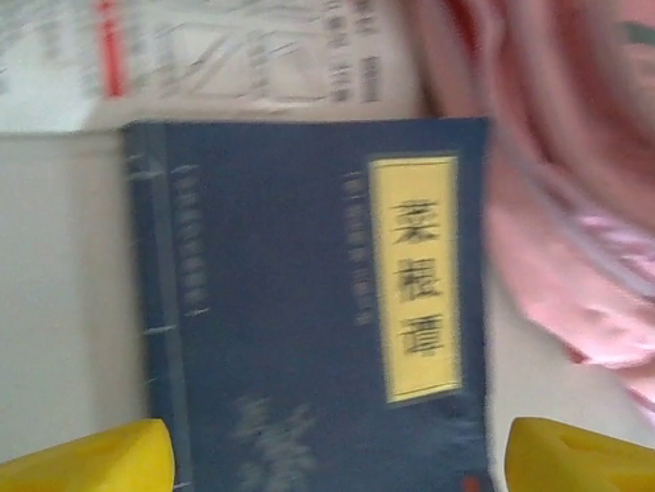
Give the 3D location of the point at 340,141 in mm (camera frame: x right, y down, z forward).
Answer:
(5, -38, 189)

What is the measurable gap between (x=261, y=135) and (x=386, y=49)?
7.3cm

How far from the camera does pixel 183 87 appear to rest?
0.572 ft

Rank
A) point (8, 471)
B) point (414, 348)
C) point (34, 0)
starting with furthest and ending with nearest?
point (414, 348)
point (34, 0)
point (8, 471)

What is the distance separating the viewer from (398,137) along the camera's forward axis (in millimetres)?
194

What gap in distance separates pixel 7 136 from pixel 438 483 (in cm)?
19.2

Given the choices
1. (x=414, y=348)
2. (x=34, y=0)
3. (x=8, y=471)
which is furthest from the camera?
(x=414, y=348)

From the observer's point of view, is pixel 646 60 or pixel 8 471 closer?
pixel 8 471

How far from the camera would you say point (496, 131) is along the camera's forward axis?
202mm

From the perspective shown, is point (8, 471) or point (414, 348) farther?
point (414, 348)

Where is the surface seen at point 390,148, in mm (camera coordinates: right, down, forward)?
(24, -36, 194)

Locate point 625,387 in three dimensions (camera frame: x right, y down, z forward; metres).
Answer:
(0.163, 0.077, 0.279)

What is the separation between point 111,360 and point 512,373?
0.175 m

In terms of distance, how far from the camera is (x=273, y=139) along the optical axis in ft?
0.591

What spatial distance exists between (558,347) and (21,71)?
25.3 cm

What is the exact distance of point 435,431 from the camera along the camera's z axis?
201mm

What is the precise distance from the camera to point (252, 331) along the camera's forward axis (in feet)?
0.572

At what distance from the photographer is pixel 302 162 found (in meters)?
0.183

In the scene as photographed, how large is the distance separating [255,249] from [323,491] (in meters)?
0.088

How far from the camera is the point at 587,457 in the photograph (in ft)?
0.241

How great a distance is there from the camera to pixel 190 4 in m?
0.178

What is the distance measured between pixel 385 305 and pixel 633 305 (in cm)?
10.6
